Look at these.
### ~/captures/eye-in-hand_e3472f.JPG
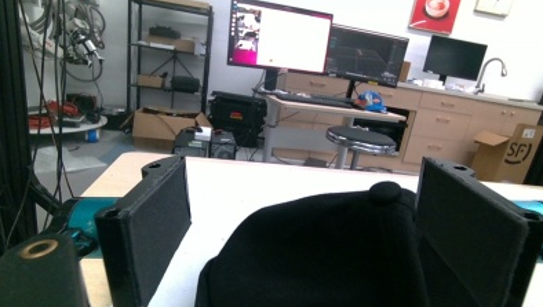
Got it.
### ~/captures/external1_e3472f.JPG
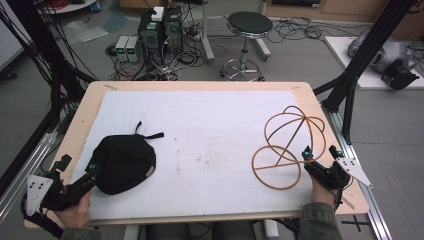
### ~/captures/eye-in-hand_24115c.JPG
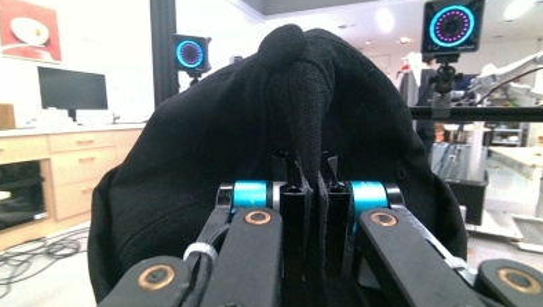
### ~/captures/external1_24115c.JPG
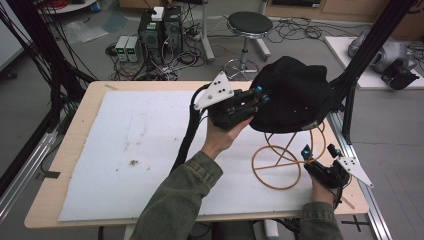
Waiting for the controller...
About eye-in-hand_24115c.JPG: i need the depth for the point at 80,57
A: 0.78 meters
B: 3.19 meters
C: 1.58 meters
B

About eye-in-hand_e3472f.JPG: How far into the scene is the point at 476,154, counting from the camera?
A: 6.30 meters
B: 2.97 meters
B

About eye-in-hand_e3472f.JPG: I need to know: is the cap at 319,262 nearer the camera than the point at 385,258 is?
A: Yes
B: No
B

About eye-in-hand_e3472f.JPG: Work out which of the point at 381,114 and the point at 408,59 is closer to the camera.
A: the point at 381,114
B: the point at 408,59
A

